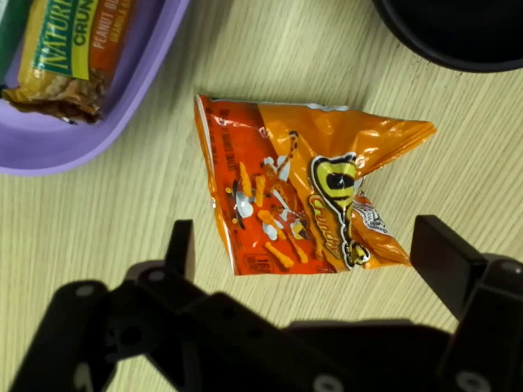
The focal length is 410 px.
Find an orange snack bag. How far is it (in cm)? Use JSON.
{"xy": [311, 146], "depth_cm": 19.8}
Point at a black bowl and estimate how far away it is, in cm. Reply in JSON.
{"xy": [479, 31], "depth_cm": 19.4}
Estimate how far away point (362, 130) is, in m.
0.189
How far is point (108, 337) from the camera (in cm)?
10.2
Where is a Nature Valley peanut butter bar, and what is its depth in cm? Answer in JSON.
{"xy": [79, 20], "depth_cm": 17.6}
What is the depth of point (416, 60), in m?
0.230
